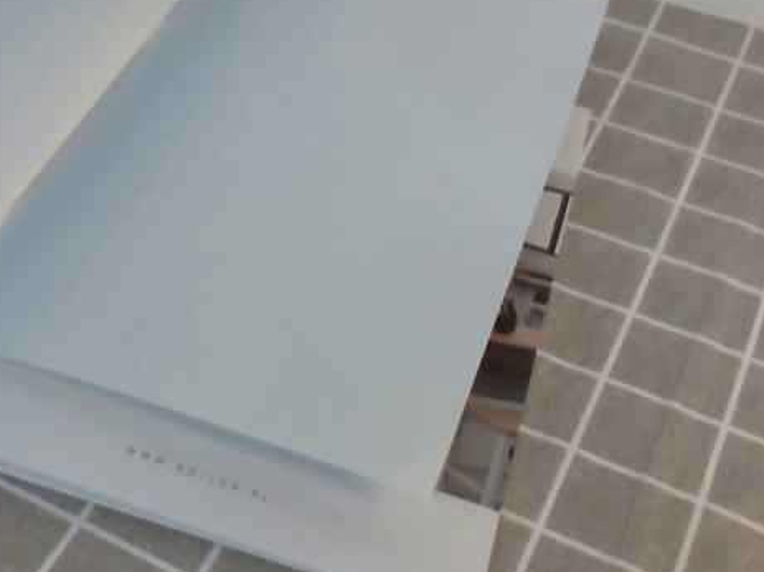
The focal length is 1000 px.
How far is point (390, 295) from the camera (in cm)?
37.6
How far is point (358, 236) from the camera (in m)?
0.39
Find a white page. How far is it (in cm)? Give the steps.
Location: (80, 440)
Opposite edges: (188, 530), (220, 433)
Span in the image = √((220 - 188)² + (530 - 433)²) = 102 px
Actual span ≈ 3.7 cm
Depth = focal length · actual span / span in the image = 1000 · 3.7 / 102 = 36.3 cm
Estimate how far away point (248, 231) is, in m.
0.40
